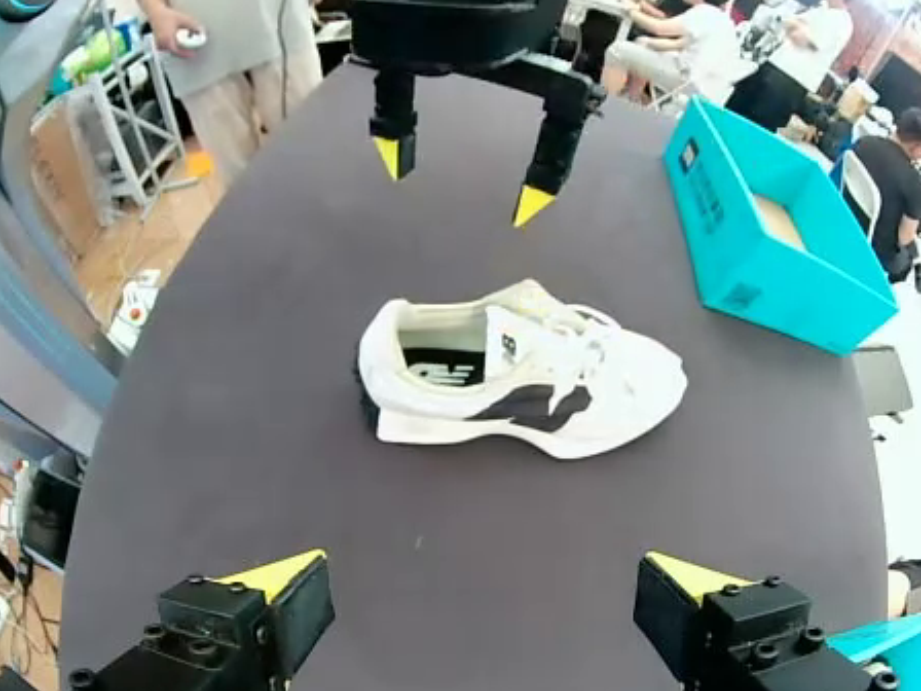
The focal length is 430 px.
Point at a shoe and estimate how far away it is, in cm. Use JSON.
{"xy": [531, 369], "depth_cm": 30.2}
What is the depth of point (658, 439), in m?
0.400
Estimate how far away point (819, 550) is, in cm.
37.3
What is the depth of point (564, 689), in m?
0.292
